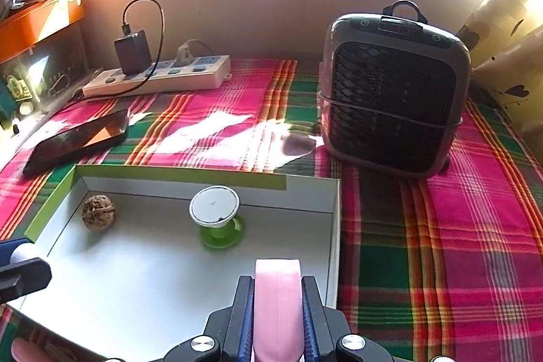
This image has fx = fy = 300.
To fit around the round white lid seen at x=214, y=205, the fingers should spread 3 cm.
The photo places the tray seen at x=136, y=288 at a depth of 19 cm.
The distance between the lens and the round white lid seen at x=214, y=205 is 20 cm.
